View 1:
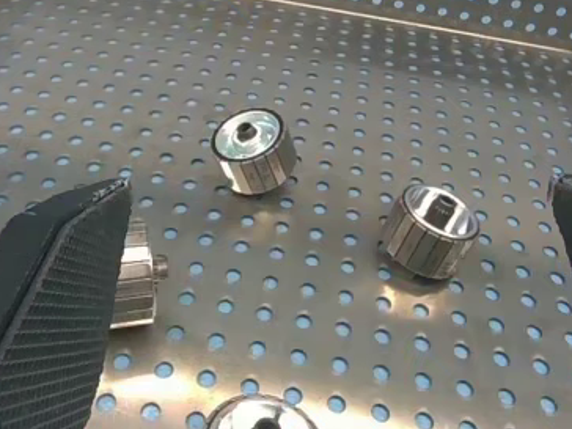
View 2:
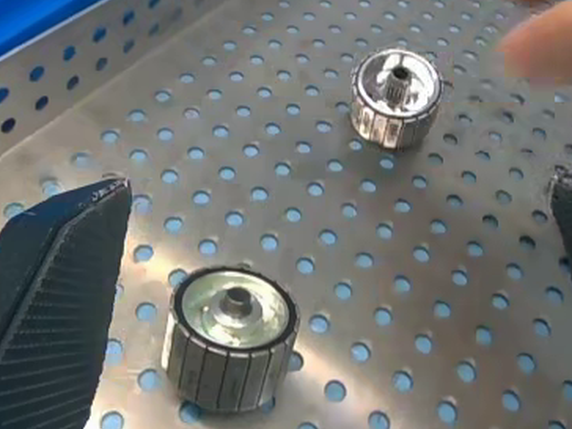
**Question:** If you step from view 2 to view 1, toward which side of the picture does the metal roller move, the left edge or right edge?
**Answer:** right edge

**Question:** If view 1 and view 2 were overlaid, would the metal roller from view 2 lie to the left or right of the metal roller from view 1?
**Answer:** left

